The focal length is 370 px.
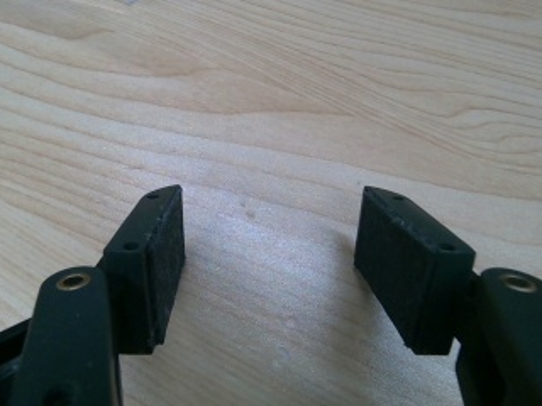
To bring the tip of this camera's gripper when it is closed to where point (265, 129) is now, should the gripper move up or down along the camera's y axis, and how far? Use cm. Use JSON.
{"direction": "up", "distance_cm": 3.3}

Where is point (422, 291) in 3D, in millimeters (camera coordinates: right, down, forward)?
(28, 17, 72)

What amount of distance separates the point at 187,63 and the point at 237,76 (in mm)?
22

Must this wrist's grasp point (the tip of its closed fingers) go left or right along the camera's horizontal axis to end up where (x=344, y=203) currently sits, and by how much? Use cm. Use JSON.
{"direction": "right", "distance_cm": 2.4}

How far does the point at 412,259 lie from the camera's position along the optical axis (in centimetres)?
7.5

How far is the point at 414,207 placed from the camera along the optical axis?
0.09 metres

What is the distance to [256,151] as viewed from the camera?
0.13m

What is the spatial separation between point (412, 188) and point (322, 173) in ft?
0.10

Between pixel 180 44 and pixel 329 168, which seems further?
pixel 180 44

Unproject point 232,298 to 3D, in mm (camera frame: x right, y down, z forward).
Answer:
(-11, 27, 104)

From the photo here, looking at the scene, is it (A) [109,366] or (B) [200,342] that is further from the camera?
(B) [200,342]

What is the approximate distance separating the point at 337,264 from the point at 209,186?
1.88 inches

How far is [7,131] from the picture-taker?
0.416ft

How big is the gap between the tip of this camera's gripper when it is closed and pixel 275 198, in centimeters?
1.1

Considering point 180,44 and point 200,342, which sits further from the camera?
point 180,44

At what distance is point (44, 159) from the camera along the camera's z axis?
122 mm

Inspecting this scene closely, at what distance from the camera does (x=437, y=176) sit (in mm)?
129

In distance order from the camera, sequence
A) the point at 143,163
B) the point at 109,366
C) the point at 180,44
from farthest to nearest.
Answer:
the point at 180,44 → the point at 143,163 → the point at 109,366

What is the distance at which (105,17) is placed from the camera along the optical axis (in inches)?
6.26

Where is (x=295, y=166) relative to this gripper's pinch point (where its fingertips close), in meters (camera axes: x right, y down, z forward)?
(0.008, -0.019, 0.014)

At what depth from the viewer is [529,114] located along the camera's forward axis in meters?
0.14

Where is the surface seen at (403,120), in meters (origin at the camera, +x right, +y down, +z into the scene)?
(0.049, -0.030, 0.140)

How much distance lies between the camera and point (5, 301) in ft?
0.33

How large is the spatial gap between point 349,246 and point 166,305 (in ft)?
0.20

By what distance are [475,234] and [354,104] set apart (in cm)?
6.2

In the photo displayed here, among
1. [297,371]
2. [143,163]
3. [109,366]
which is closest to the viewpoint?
[109,366]
